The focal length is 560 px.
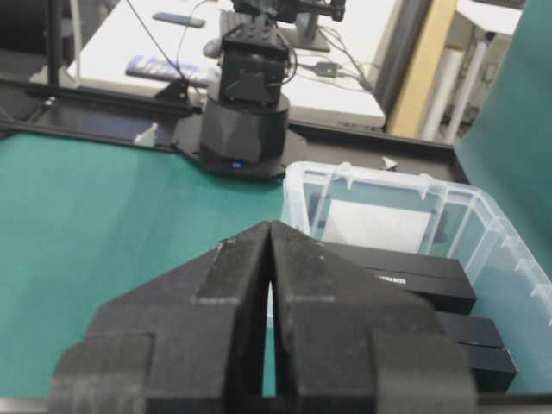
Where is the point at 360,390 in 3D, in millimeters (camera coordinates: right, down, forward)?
(12, 24, 78)

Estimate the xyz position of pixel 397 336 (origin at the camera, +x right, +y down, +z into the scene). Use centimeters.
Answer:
(1.8, 1.8, 8.4)

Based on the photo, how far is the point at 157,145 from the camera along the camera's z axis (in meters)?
0.780

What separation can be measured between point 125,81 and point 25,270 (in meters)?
0.555

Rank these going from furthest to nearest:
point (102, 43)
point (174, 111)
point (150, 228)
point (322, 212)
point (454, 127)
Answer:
point (454, 127)
point (102, 43)
point (174, 111)
point (150, 228)
point (322, 212)

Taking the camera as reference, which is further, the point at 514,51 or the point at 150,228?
the point at 514,51

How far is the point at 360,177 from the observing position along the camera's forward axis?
48.9 cm

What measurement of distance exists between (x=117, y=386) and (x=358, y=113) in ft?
3.467

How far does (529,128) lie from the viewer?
2.302 feet

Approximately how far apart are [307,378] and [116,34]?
4.178 ft

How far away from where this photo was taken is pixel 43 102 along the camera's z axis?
847mm

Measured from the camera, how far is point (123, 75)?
3.406ft

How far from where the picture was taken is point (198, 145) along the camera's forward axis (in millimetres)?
766

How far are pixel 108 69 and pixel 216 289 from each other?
1.036 meters

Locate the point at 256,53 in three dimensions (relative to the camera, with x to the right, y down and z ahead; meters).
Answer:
(-0.022, -0.206, 0.721)

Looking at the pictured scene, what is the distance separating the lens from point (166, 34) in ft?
4.194

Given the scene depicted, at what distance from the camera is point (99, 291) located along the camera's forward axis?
548mm

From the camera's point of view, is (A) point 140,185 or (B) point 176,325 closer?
(B) point 176,325

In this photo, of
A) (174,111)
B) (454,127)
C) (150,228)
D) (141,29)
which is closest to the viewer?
(150,228)

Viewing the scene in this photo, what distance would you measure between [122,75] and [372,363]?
1039 millimetres

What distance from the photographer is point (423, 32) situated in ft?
6.497

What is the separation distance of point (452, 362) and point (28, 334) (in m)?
0.483

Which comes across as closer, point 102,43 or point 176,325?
point 176,325
